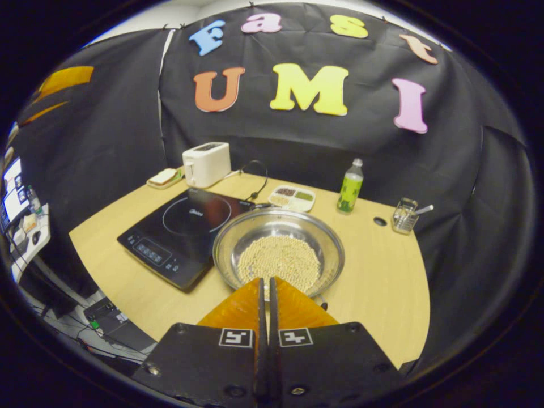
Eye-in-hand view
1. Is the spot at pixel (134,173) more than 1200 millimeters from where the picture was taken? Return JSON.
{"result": false}
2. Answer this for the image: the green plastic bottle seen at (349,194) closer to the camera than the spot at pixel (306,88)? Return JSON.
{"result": true}
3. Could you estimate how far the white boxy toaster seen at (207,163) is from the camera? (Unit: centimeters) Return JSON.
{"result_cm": 65.8}
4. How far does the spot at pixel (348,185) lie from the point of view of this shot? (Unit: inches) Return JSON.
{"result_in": 21.7}
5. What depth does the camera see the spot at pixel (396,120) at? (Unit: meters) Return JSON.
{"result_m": 0.579}
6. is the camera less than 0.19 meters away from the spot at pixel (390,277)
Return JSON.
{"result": false}
